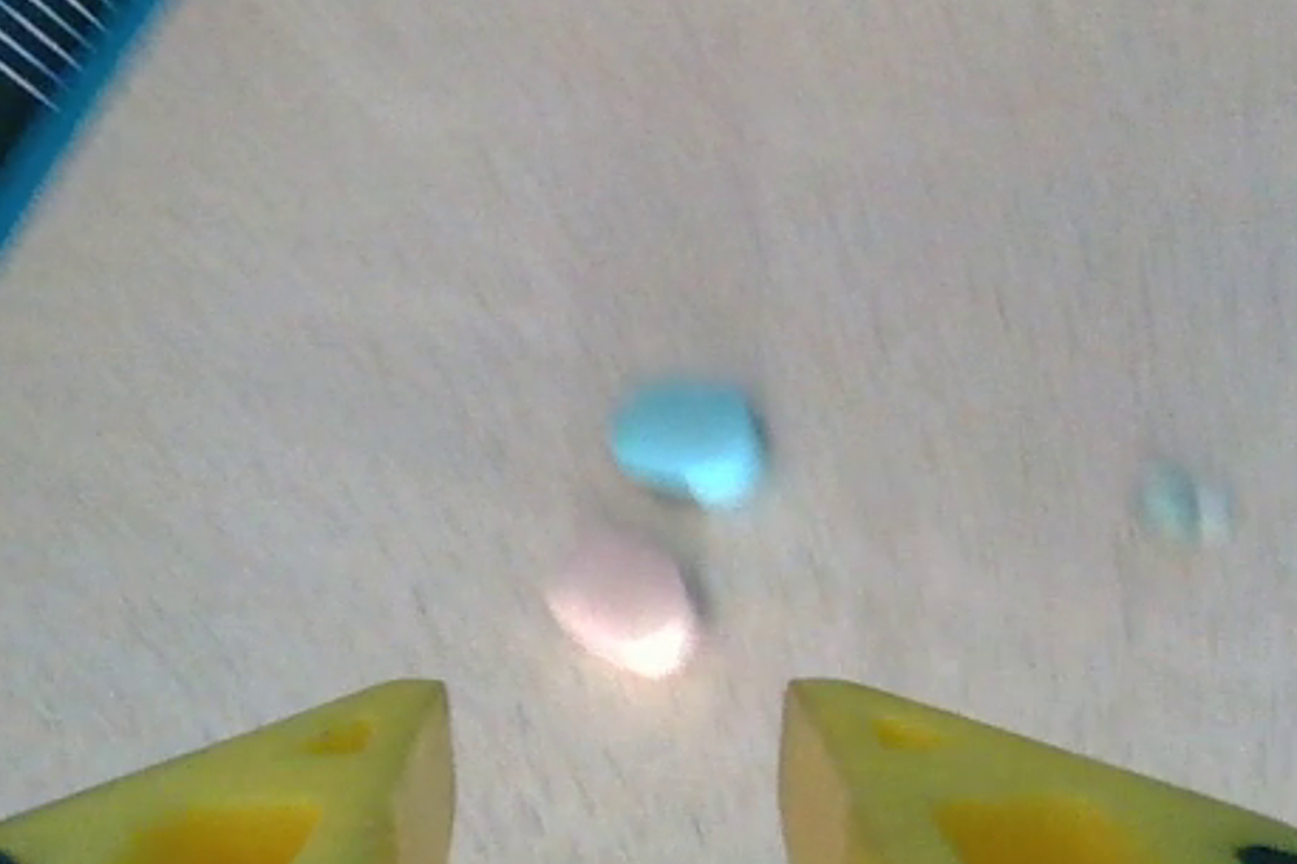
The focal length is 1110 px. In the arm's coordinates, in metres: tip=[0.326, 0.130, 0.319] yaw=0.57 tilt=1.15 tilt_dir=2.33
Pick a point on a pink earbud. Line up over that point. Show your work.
Pink earbud: at (627, 607)
Spot straight below the gripper: below the image
Error right in the image ≈ -0.103 m
Error up in the image ≈ 0.130 m
Image right, in the arm's axes = (cos(yaw), sin(yaw)) = (cos(0.57), sin(0.57)) = (0.842, 0.540)
Image up, in the arm's axes = (-sin(yaw), cos(yaw)) = (-0.540, 0.842)
Move = error right × image right + error up × image up = -0.103 × (0.842, 0.540) + 0.130 × (-0.540, 0.842) = (-0.157, 0.054) m
New position = tip + move = (0.326, 0.130) + (-0.157, 0.054) = (0.169, 0.184) m
Distance to move = √((-0.157)² + 0.054²) = 0.166 m
Already lined up (within 0.02 m)? 0.166 ≥ 0.02, so no
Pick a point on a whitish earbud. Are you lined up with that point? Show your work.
Whitish earbud: at (1173, 505)
Spot straight below the gripper: below the image
Error right in the image ≈ 0.079 m
Error up in the image ≈ 0.138 m
Image right, in the arm's axes = (cos(yaw), sin(yaw)) = (cos(0.57), sin(0.57)) = (0.842, 0.540)
Image up, in the arm's axes = (-sin(yaw), cos(yaw)) = (-0.540, 0.842)
Move = error right × image right + error up × image up = 0.079 × (0.842, 0.540) + 0.138 × (-0.540, 0.842) = (-0.008, 0.159) m
New position = tip + move = (0.326, 0.130) + (-0.008, 0.159) = (0.318, 0.289) m
Distance to move = √((-0.008)² + 0.159²) = 0.159 m
Lined up (within 0.02 m)? 0.159 ≥ 0.02, so no
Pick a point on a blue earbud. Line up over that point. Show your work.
Blue earbud: at (689, 437)
Spot straight below the gripper: below the image
Error right in the image ≈ -0.074 m
Error up in the image ≈ 0.189 m
Image right, in the arm's axes = (cos(yaw), sin(yaw)) = (cos(0.57), sin(0.57)) = (0.842, 0.540)
Image up, in the arm's axes = (-sin(yaw), cos(yaw)) = (-0.540, 0.842)
Move = error right × image right + error up × image up = -0.074 × (0.842, 0.540) + 0.189 × (-0.540, 0.842) = (-0.164, 0.119) m
New position = tip + move = (0.326, 0.130) + (-0.164, 0.119) = (0.162, 0.249) m
Distance to move = √((-0.164)² + 0.119²) = 0.203 m
Already lined up (within 0.02 m)? 0.203 ≥ 0.02, so no
